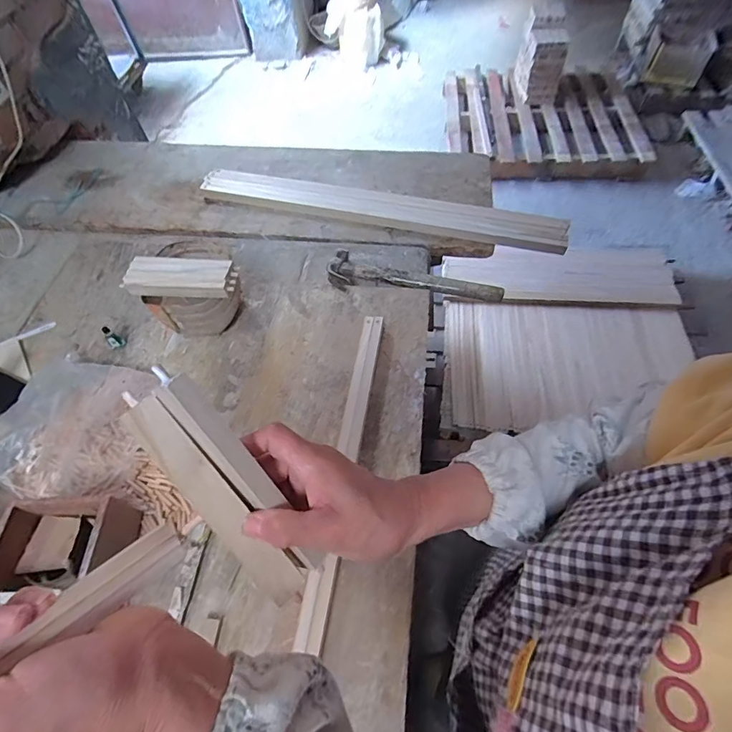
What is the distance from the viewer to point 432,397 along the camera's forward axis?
4.879 ft

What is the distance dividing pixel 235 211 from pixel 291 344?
1.364 ft

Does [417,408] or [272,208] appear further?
[272,208]

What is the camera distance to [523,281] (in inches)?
62.76

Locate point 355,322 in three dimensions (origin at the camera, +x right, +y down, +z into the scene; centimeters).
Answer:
(-1.9, -8.0, 78.6)

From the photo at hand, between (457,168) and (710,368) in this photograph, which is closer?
(710,368)

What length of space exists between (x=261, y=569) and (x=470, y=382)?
1186 millimetres

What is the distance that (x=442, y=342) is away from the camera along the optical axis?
5.206 feet

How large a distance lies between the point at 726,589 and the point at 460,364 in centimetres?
126.3

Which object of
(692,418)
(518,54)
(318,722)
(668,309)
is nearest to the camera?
(318,722)

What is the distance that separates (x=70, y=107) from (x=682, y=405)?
4.930 feet

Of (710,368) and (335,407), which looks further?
(335,407)

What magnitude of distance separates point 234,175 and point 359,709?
1.061 m

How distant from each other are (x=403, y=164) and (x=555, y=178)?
161.1 centimetres

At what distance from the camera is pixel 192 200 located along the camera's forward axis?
1.004 metres

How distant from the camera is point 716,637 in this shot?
177 mm

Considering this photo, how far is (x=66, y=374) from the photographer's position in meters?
0.729

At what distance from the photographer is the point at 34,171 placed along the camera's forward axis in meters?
1.059

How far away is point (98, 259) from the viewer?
0.927 metres

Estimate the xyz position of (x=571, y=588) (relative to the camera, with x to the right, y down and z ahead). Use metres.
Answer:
(0.131, 0.142, 0.271)

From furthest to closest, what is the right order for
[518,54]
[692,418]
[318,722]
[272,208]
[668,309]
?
[518,54] → [668,309] → [272,208] → [692,418] → [318,722]

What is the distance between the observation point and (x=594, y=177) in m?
2.255

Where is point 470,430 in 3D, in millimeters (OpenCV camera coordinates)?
(325, 201, 1319)
